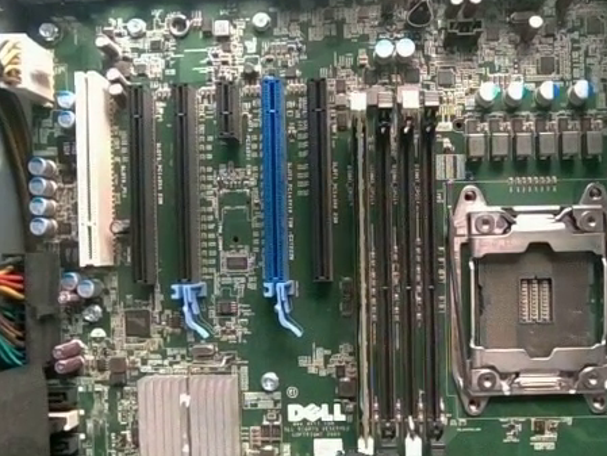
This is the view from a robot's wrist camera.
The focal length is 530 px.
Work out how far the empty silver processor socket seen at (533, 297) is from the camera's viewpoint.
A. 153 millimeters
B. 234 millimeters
B.
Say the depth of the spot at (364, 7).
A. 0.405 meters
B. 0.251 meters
B.
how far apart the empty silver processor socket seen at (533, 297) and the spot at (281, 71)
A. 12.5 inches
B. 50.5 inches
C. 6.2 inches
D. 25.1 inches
C.
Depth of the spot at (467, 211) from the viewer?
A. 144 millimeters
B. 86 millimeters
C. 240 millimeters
C.
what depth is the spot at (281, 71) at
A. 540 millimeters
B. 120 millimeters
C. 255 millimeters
C.
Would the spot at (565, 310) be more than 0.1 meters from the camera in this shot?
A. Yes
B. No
A.
